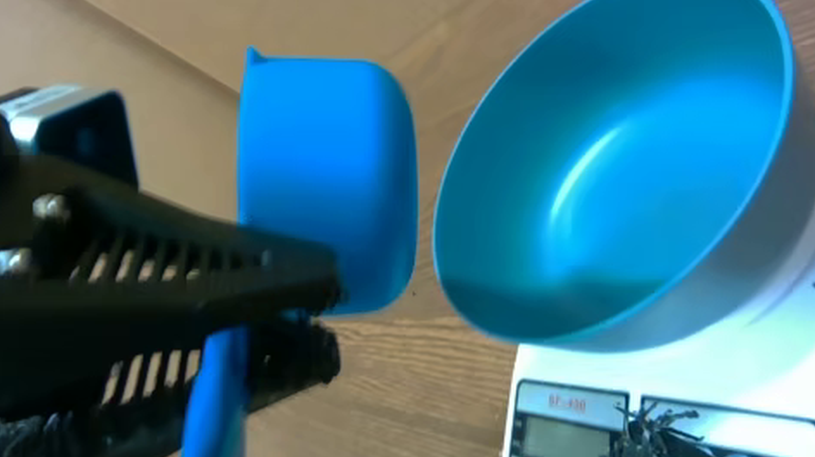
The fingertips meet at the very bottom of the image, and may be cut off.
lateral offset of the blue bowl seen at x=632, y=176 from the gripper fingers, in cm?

It comes to 14.6 centimeters right.

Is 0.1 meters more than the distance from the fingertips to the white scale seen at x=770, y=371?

no

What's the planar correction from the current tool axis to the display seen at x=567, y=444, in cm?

The in-plane displacement from the gripper axis to the display seen at x=567, y=444 amounts to 10.9 centimeters right and 13.4 centimeters down.

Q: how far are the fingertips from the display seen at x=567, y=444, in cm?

22.2 centimeters, roughly.

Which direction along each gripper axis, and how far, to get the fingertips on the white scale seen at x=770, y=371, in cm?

Go 16.2 centimeters right, 6.2 centimeters down and 10.2 centimeters forward.

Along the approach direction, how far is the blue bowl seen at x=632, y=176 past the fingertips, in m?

I'd say 0.203 meters.

